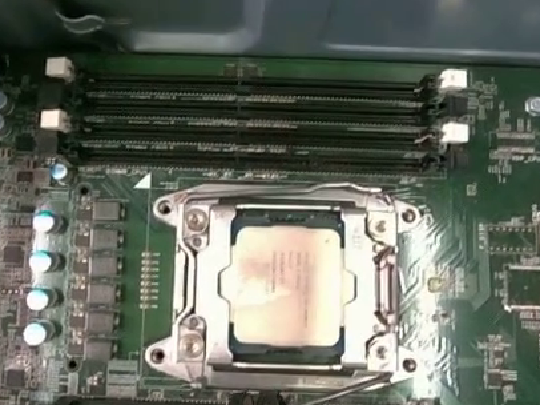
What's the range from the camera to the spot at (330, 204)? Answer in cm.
20.5 cm.
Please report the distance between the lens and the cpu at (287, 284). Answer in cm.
19.4 cm.
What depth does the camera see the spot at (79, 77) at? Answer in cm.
19.6 cm.
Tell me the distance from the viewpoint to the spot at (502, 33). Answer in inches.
7.9 in.
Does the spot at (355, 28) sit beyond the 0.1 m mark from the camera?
Yes.
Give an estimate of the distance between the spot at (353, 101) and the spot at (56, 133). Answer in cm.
11.5 cm.
